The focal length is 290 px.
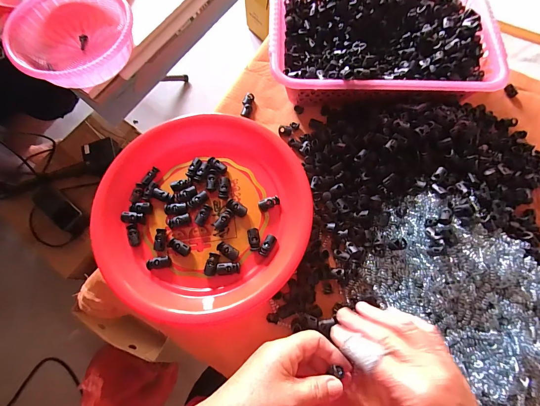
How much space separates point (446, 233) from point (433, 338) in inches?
4.56

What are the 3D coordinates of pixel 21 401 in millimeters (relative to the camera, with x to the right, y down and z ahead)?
(-654, 520, 766)

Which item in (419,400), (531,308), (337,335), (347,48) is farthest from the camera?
(347,48)

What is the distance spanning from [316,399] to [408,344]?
9.7 centimetres

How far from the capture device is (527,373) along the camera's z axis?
0.31 metres

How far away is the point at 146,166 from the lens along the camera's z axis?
38.7 cm

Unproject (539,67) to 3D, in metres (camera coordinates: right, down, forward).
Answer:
(0.430, -0.216, 0.465)

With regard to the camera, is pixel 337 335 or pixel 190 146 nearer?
pixel 337 335

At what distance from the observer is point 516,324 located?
1.048ft

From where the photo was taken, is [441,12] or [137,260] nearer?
[137,260]

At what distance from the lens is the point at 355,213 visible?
14.48 inches

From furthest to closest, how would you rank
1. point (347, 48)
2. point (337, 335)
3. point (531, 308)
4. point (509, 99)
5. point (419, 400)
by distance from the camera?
1. point (509, 99)
2. point (347, 48)
3. point (531, 308)
4. point (337, 335)
5. point (419, 400)

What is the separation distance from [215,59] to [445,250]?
1.01m

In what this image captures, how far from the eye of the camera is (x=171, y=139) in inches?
15.61

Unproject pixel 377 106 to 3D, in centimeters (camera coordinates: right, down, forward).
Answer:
(15.2, -13.6, 41.2)

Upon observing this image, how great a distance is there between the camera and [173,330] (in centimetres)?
33.5

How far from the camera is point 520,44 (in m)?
0.47

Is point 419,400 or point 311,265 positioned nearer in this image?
point 419,400

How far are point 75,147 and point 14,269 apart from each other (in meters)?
0.48

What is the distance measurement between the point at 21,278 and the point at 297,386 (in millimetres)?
1021

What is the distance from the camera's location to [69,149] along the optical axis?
74.1 centimetres

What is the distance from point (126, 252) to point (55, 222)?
449mm

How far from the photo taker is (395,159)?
0.36m
